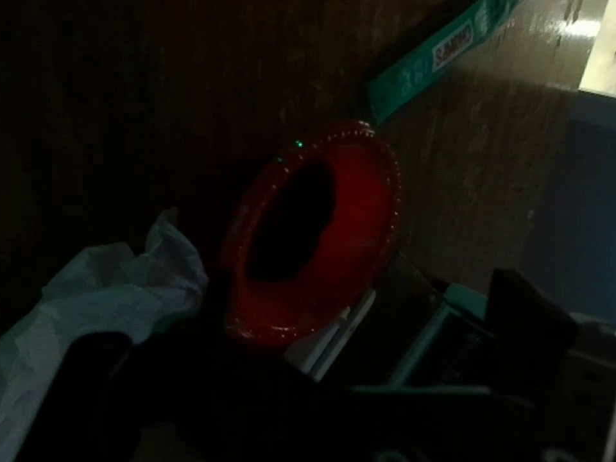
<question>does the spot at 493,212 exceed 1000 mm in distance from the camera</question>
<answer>no</answer>
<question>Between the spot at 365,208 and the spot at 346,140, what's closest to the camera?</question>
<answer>the spot at 346,140</answer>
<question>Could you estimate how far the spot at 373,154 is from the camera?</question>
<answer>287 mm</answer>
